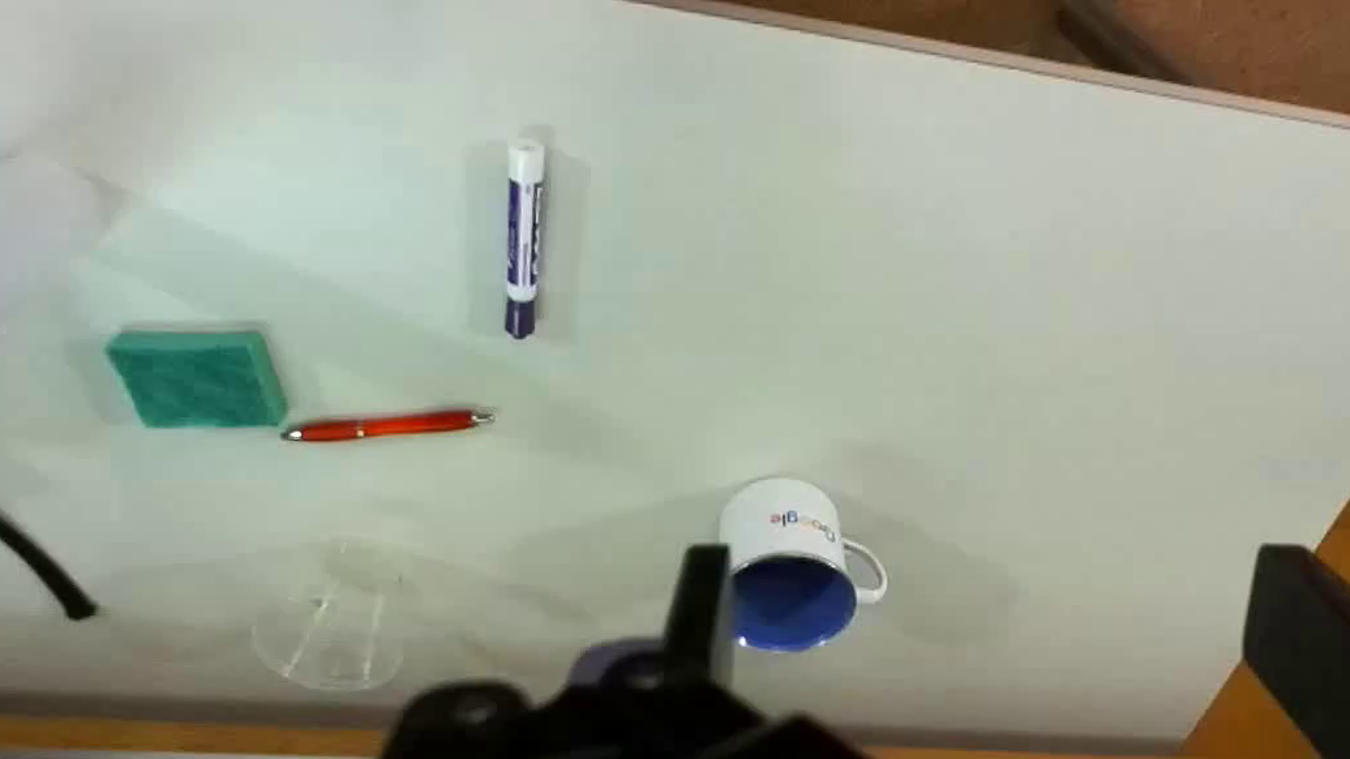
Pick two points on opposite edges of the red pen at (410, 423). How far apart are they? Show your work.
True span: about 13.4 cm
Endpoints: (282, 435), (493, 416)
Span in the image = sqrt((493 - 282)^2 + (435 - 416)^2) = 212 px
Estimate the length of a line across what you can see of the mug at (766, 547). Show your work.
True span: about 12.3 cm
Endpoints: (729, 501), (836, 634)
Span in the image = sqrt((836 - 729)^2 + (634 - 501)^2) = 171 px
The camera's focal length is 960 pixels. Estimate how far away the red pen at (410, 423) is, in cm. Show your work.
Distance = focal length * true span / span in the image = 960 * 13.4 / 212 = 60.7 cm
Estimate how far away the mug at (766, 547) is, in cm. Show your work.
Distance = focal length * true span / span in the image = 960 * 12.3 / 171 = 69.1 cm
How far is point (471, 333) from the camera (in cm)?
59.7
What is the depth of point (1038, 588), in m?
0.792
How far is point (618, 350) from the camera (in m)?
0.615
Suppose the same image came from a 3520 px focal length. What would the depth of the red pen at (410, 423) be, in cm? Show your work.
Distance = focal length * true span / span in the image = 3520 * 13.4 / 212 = 222.5 cm
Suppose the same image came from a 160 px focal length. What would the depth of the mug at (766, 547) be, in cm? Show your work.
Distance = focal length * true span / span in the image = 160 * 12.3 / 171 = 11.5 cm
